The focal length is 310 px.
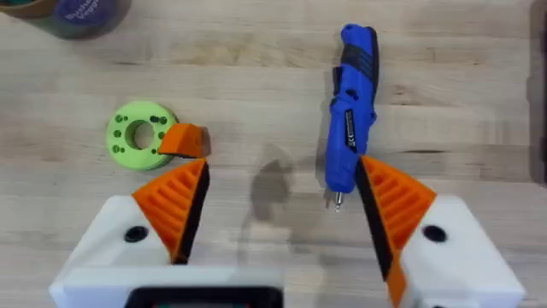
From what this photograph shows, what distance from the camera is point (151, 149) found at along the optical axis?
1.270 feet

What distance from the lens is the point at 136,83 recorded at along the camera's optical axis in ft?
1.370

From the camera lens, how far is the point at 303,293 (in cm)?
38.3

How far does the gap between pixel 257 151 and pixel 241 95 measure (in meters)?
0.076

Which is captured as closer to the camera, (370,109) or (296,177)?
(370,109)

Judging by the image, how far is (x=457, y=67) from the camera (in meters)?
0.398

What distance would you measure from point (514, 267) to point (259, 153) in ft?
1.104

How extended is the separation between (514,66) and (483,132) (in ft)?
0.311

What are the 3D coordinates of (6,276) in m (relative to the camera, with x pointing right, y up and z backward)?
(-0.350, -0.165, -0.404)

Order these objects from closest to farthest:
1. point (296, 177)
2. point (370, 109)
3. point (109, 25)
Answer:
point (370, 109), point (296, 177), point (109, 25)

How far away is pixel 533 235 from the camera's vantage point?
37.5 cm

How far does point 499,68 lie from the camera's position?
0.396m

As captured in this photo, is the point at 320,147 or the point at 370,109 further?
the point at 320,147

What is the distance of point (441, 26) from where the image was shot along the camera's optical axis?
404mm

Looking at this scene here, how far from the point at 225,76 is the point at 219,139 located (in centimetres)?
8.4

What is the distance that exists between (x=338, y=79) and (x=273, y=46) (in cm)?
9.9

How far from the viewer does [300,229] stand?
0.390 metres

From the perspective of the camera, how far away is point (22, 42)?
1.415 ft

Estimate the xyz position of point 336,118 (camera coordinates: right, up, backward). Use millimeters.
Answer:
(69, 36, -363)

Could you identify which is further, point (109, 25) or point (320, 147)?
point (109, 25)

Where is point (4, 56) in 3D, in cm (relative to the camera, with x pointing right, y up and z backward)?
(-37.6, 12.9, -43.1)

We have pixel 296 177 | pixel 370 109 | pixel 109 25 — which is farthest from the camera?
pixel 109 25

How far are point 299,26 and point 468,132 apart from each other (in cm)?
25.4
